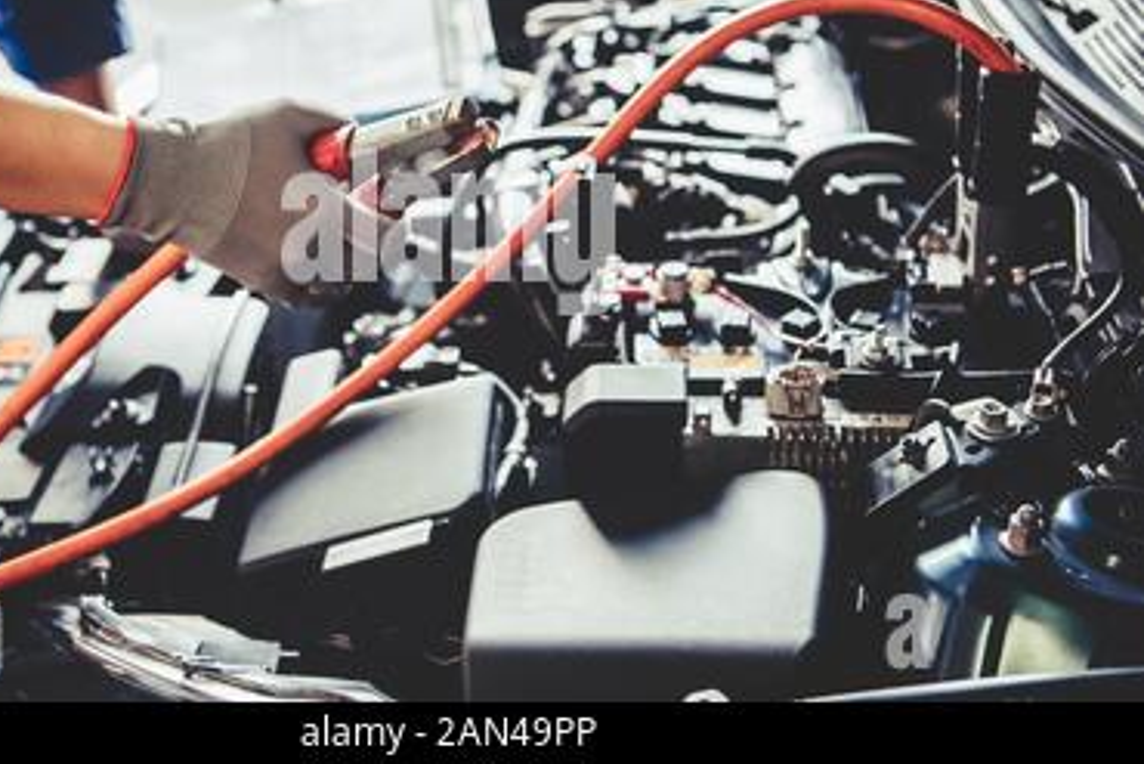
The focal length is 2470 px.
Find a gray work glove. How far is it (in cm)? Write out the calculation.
Pixel: (245, 199)
Edges: (134, 159), (375, 245)
Apparent size = √((375 - 134)² + (245 - 159)²) = 256 px
Actual size ≈ 14.8 cm
Distance from the camera = focal length · actual size / apparent size = 2470 · 14.8 / 256 = 142.8 cm
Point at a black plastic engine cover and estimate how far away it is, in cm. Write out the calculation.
Pixel: (650, 598)
Edges: (465, 632), (827, 570)
Apparent size = √((827 - 465)² + (632 - 570)²) = 367 px
Actual size ≈ 19.6 cm
Distance from the camera = focal length · actual size / apparent size = 2470 · 19.6 / 367 = 131.9 cm
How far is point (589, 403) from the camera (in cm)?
137.0
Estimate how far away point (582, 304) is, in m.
1.523
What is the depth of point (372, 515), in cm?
141.2
